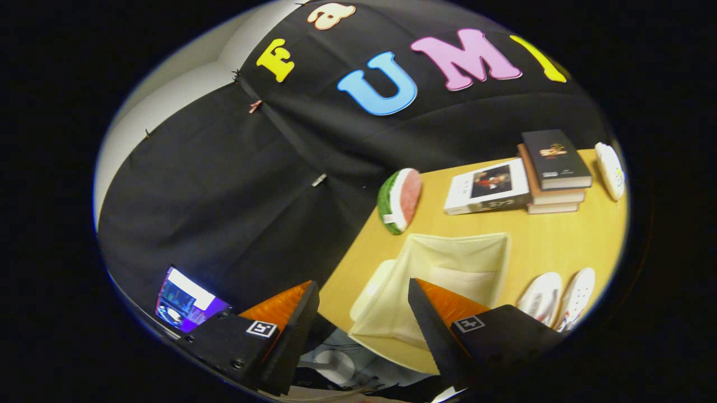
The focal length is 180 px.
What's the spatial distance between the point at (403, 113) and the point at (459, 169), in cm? 35.3 cm
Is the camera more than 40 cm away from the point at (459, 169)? yes
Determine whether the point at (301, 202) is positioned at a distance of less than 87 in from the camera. yes
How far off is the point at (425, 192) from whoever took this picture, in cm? 71.6 cm
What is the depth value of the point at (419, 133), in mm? 704 mm
